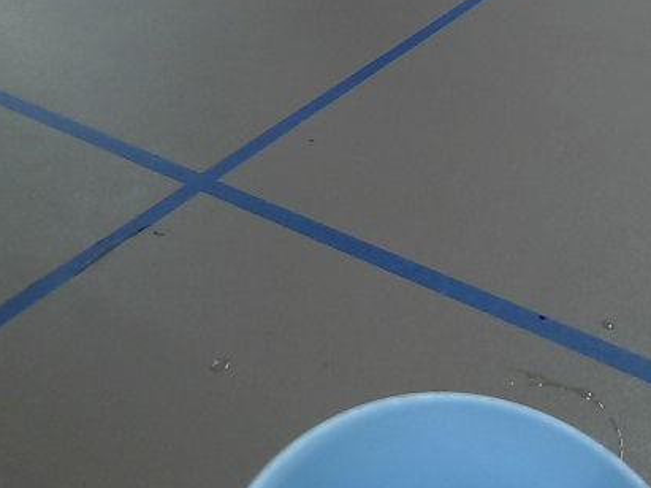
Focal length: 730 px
**Question:** What's the z-distance of the spot at pixel (x=175, y=154) from the camera?
(A) 36.8cm
(B) 121.5cm
(C) 66.9cm
(D) 20.3cm
**Answer:** (A) 36.8cm

**Question:** Q: distance between the spot at pixel (x=189, y=121) and the spot at pixel (x=406, y=45)?
(A) 14.5cm
(B) 37.2cm
(C) 23.3cm
**Answer:** (A) 14.5cm

**Question:** Okay, the spot at pixel (x=325, y=143) versus the spot at pixel (x=317, y=352): which one's closer to the camera?
(A) the spot at pixel (x=325, y=143)
(B) the spot at pixel (x=317, y=352)
**Answer:** (B) the spot at pixel (x=317, y=352)

